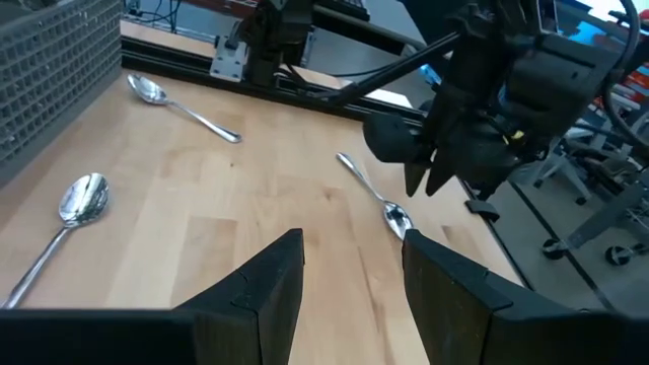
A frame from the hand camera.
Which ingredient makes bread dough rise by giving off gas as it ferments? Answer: Yeast
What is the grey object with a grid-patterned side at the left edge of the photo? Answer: A basket or bin
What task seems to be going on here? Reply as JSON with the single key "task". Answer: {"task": "picking up spoons from a wooden table"}
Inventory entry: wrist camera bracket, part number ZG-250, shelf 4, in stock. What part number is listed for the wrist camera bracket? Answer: The part number listed for the wrist camera bracket is ZG-250.
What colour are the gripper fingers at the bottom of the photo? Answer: The gripper fingers are black.
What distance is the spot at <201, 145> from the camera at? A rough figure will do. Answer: About 17 inches.
